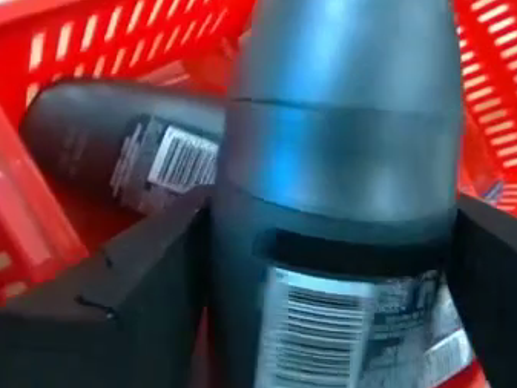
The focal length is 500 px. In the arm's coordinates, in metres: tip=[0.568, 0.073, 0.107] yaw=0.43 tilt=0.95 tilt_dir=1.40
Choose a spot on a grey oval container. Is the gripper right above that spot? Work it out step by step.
Grey oval container: pixel (339, 132)
Spot straight below the gripper: (326, 207)
Gap right in the picture ≈ -0.022 m, after correcting for the viewing angle (in raw pixels, the point is right of the landing spot)
Gap up in the picture ≈ 0.004 m
Picture right, in the arm's axes = (cos(yaw), sin(yaw)) = (cos(0.43), sin(0.43)) = (0.909, 0.417)
Picture up, in the arm's axes = (-sin(yaw), cos(yaw)) = (-0.417, 0.909)
Move = gap right × picture right + gap up × picture up = -0.022 × (0.909, 0.417) + 0.004 × (-0.417, 0.909) = (-0.022, -0.006) m
New position = tip + move = (0.568, 0.073) + (-0.022, -0.006) = (0.546, 0.067) m
Distance to move = √((-0.022)² + (-0.006)²) = 0.023 m
Lined up (within 0.02 m)? 0.023 ≥ 0.02, so no
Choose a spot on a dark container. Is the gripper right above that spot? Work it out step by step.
Dark container: pixel (117, 154)
Spot straight below the gripper: (326, 207)
Gap right in the picture ≈ -0.031 m
Gap up in the picture ≈ 0.020 m
Picture right, in the arm's axes = (cos(yaw), sin(yaw)) = (cos(0.43), sin(0.43)) = (0.909, 0.417)
Picture up, in the arm's axes = (-sin(yaw), cos(yaw)) = (-0.417, 0.909)
Move = gap right × picture right + gap up × picture up = -0.031 × (0.909, 0.417) + 0.020 × (-0.417, 0.909) = (-0.037, 0.005) m
New position = tip + move = (0.568, 0.073) + (-0.037, 0.005) = (0.531, 0.078) m
Distance to move = √((-0.037)² + 0.005²) = 0.037 m
Lined up (within 0.02 m)? 0.037 ≥ 0.02, so no
